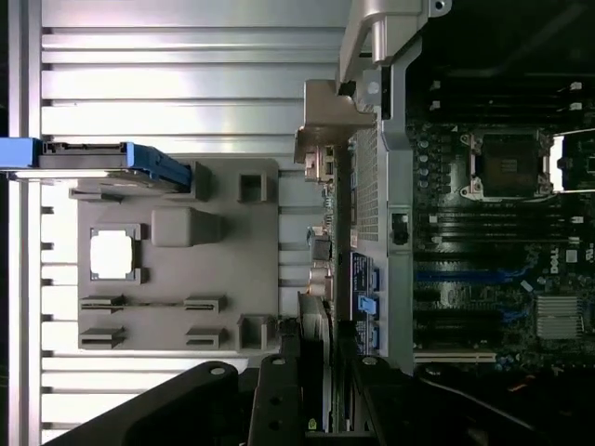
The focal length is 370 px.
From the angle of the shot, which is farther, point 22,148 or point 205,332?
point 205,332

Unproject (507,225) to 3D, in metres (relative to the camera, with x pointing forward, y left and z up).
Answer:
(0.381, -0.221, 0.002)

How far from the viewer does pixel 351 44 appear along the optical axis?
11.15 inches

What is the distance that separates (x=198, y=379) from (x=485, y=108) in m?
0.400

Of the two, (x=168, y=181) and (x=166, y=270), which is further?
(x=166, y=270)

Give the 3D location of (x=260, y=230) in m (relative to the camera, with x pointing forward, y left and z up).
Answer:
(0.399, 0.039, -0.004)

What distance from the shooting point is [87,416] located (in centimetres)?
40.6

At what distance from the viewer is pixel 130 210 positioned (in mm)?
398

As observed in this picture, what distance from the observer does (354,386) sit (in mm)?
103

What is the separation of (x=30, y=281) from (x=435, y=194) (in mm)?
456

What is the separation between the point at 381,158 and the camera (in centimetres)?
24.7

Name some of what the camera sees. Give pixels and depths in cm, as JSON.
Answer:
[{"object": "gpu", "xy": [322, 359], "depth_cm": 13.4}, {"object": "silver hard drive", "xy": [112, 160], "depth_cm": 24.7}, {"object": "square processor", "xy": [113, 254], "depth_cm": 38.3}]

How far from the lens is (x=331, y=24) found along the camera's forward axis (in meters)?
0.401

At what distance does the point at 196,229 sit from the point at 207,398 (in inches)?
7.78

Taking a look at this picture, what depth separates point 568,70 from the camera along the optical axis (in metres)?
0.370

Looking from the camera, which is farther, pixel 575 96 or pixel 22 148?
pixel 575 96

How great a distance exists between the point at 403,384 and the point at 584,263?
39.8 cm

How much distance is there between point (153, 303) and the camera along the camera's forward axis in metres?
0.395
